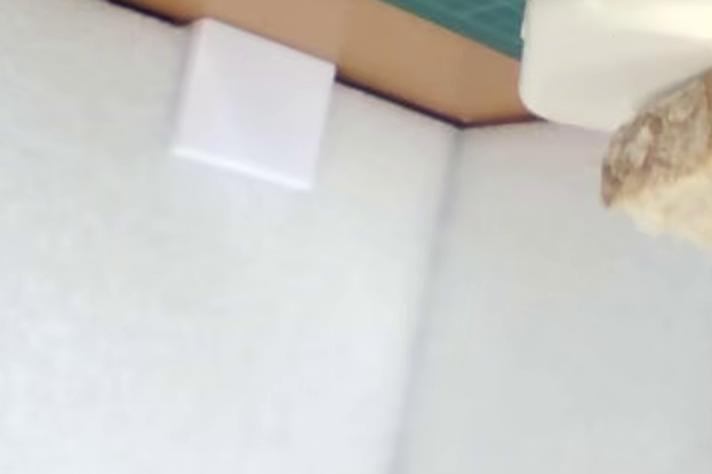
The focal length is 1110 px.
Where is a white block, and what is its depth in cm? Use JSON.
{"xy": [253, 98], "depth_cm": 58.1}
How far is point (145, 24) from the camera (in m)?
0.56
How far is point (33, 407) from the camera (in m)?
0.51
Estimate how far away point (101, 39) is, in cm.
54.0
